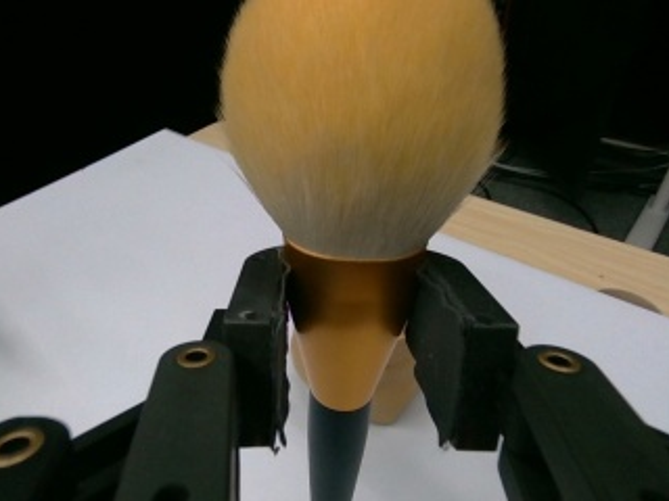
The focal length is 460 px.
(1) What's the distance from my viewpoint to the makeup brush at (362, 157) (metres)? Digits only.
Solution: 0.067
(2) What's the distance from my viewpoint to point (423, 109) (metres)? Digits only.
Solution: 0.065
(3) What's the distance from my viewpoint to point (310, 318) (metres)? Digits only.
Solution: 0.091
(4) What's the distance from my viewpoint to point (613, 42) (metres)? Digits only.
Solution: 1.165
